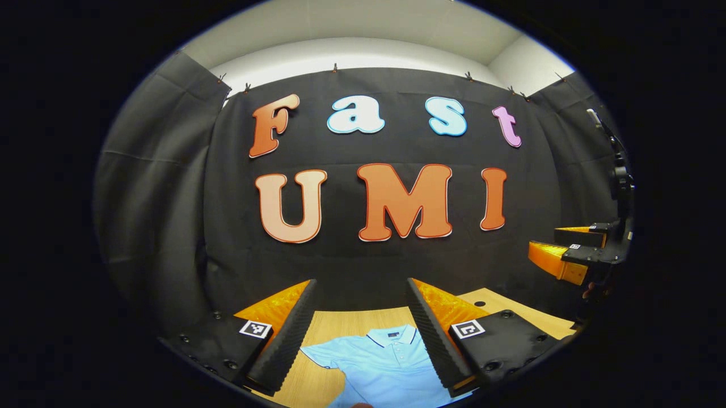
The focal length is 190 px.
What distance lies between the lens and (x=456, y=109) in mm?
724

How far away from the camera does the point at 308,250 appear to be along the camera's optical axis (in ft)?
2.192

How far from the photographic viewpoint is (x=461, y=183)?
0.698 m

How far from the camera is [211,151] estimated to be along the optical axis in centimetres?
65.4

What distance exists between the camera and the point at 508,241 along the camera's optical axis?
69.8cm

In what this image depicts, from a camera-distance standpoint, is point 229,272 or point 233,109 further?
point 233,109

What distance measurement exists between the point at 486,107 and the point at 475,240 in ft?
2.917

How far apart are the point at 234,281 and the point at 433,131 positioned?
118.4 centimetres

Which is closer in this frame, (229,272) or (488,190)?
(229,272)

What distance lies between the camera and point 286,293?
0.115m

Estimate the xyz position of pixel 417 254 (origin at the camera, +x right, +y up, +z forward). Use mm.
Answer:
(224, -212, 677)

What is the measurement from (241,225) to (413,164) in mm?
797

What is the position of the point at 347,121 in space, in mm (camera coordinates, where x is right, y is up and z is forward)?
(-56, 427, 707)

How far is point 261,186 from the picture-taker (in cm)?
68.0

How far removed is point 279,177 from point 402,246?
584mm

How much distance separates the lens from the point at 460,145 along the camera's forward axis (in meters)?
0.707
